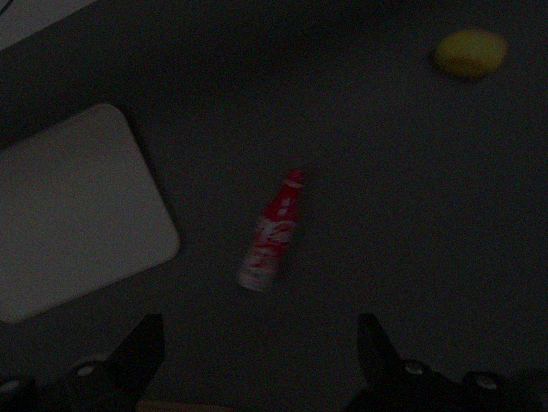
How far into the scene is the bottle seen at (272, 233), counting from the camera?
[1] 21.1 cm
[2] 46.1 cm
2
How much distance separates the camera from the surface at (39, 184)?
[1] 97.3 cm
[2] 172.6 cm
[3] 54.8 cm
3
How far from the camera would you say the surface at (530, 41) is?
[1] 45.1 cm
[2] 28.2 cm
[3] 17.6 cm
1
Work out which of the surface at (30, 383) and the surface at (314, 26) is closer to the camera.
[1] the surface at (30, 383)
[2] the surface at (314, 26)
1
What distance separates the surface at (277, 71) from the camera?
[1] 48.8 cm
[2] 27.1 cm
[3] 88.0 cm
1
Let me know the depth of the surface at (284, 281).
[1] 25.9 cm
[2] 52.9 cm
2
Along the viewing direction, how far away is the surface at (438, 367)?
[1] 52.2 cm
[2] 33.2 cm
1
